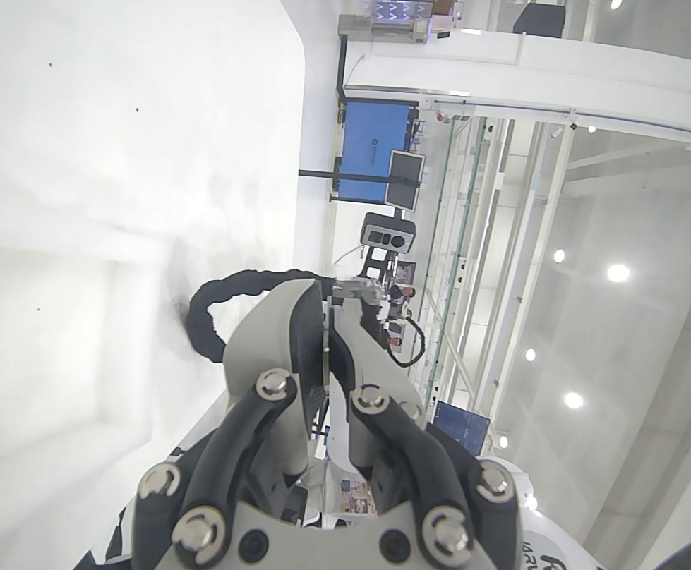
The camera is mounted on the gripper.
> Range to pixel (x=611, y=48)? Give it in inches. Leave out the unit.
127.8
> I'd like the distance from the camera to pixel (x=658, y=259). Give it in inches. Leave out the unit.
152.8
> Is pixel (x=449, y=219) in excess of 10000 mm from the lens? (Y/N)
N
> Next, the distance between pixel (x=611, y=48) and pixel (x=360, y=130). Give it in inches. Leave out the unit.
100.4
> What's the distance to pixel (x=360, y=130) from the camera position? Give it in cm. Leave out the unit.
411.6
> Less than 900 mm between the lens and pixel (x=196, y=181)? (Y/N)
Y
